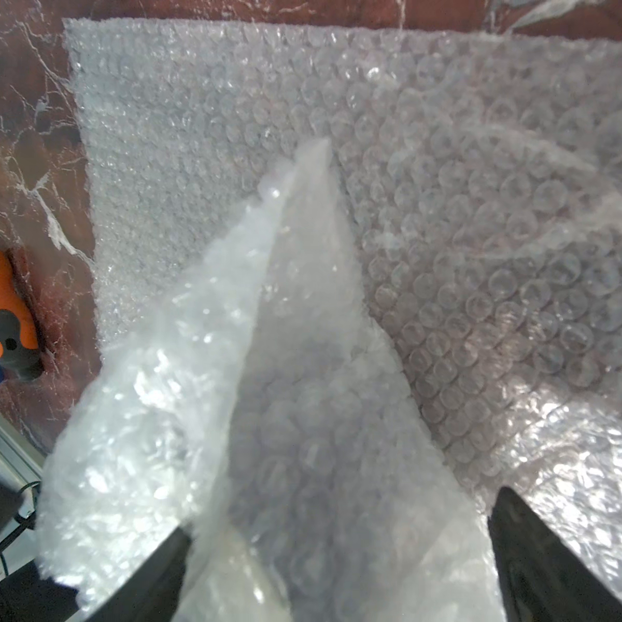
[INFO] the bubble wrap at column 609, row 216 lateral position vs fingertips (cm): 7.3 to the right
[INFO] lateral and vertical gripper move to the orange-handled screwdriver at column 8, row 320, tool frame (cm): 30.2 to the left and 5.4 down
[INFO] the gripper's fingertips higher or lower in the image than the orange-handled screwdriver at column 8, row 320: lower
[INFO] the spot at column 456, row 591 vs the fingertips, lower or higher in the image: lower
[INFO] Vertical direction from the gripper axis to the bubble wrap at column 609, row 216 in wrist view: up
